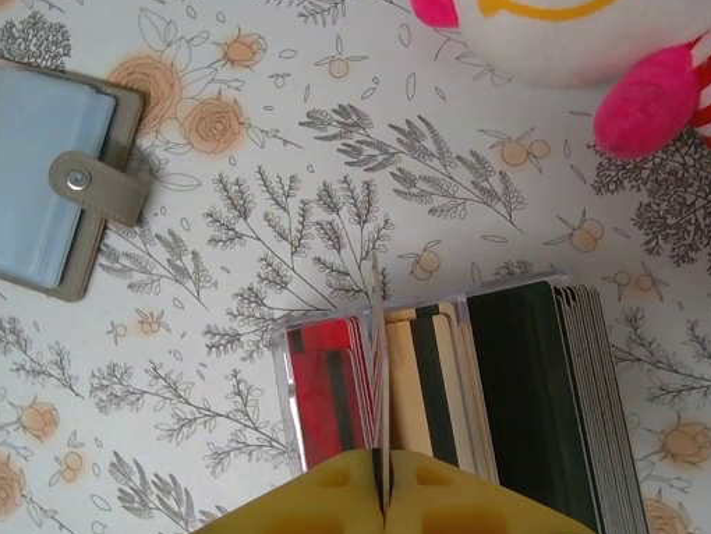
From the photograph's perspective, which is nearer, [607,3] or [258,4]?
[607,3]

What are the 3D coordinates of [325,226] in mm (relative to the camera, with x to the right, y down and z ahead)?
(-13, -18, 247)

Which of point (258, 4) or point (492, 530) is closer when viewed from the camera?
point (492, 530)

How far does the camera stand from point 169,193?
0.855ft

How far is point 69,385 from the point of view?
259 millimetres

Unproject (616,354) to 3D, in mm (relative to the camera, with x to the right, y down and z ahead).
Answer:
(109, 37, 221)

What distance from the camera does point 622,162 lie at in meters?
0.229

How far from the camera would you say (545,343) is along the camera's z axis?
15.5cm

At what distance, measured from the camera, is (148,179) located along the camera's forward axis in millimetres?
263

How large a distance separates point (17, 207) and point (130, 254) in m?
0.058

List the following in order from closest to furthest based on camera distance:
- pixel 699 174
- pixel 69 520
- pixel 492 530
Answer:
pixel 492 530 < pixel 699 174 < pixel 69 520

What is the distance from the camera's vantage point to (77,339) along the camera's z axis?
0.855 feet

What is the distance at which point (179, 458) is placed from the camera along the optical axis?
247mm

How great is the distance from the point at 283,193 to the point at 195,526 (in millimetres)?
154

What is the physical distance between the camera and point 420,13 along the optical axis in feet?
0.739

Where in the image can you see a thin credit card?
(379,343)

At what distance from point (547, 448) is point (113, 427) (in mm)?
196

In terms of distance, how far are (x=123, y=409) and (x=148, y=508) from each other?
4.6 centimetres
